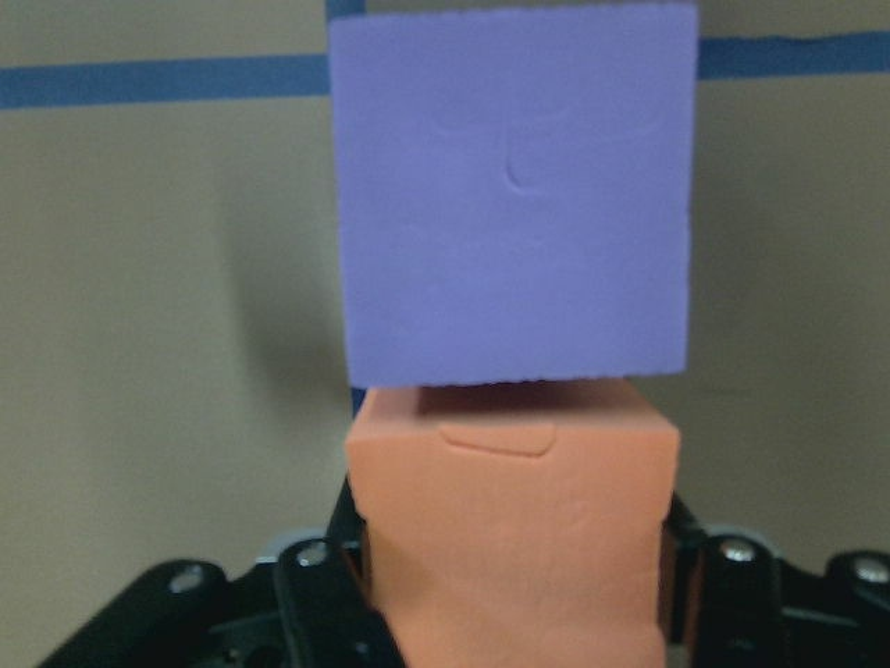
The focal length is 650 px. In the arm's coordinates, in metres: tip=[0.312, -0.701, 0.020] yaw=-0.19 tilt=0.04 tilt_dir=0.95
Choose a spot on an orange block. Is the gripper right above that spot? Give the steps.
Orange block: pixel (512, 515)
Going straight down, the gripper lands at: (503, 489)
Error right in the image ~ -0.001 m
Error up in the image ~ 0.011 m (as if seen from straight overhead; perspective puts the point's pixel below the landing spot)
Image right, in the arm's axes = (cos(yaw), sin(yaw)) = (cos(-0.19), sin(-0.19)) = (0.982, -0.189)
Image up, in the arm's axes = (-sin(yaw), cos(yaw)) = (0.189, 0.982)
Move = error right * image right + error up * image up = -0.001 * (0.982, -0.189) + 0.011 * (0.189, 0.982) = (0.001, 0.011) m
New position = tip + move = (0.312, -0.701) + (0.001, 0.011) = (0.313, -0.690) m
Length of the move = sqrt(0.001**2 + 0.011**2) = 0.011 m
Lined up (within 0.02 m)? 0.011 < 0.02, so yes
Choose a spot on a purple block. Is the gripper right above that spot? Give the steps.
Purple block: pixel (515, 195)
Going straight down, the gripper lands at: (503, 489)
Error right in the image ~ 0.000 m
Error up in the image ~ 0.069 m
Image right, in the arm's axes = (cos(yaw), sin(yaw)) = (cos(-0.19), sin(-0.19)) = (0.982, -0.189)
Image up, in the arm's axes = (-sin(yaw), cos(yaw)) = (0.189, 0.982)
Move = error right * image right + error up * image up = 0.000 * (0.982, -0.189) + 0.069 * (0.189, 0.982) = (0.013, 0.068) m
New position = tip + move = (0.312, -0.701) + (0.013, 0.068) = (0.325, -0.633) m
Length of the move = sqrt(0.013**2 + 0.068**2) = 0.069 m
Lined up (within 0.02 m)? 0.069 >= 0.02, so no
